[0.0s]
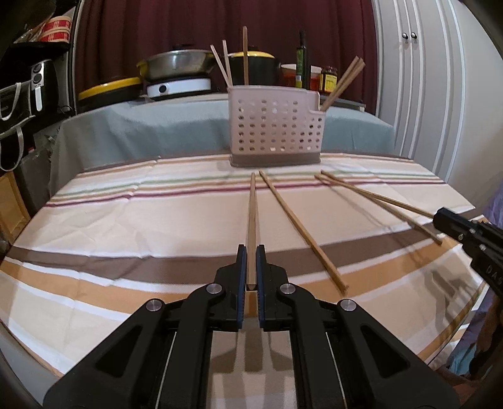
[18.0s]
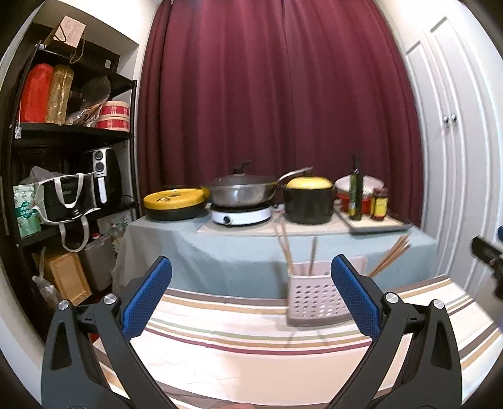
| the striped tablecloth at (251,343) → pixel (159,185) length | 43.0 inches. |
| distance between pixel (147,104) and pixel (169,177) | 20.9 inches. |
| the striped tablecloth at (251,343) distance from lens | 13.3 inches. |
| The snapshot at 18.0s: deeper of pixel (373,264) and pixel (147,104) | Pixel (147,104). |
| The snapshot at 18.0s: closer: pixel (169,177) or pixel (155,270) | Pixel (155,270). |
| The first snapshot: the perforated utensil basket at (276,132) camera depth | 13.0 inches. |
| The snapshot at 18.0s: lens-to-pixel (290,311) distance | 15.1 inches. |
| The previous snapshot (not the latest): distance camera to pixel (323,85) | 23.8 inches. |
